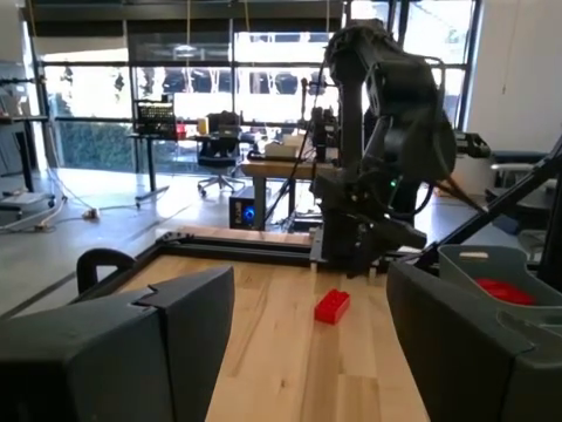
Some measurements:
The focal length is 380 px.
(1) depth of the surface at (504, 80)
Roughly is fine. Spell it out.
Solution: Four thousand three hundred nine millimetres
(2) What's farther from the viewpoint: the surface at (328, 160) or the surface at (103, 259)?
Solution: The surface at (328, 160)
(3) how far is it the surface at (294, 281) to the surface at (103, 259)
Roughly is fine. Spell it out.
Solution: Three hundred thirty millimetres
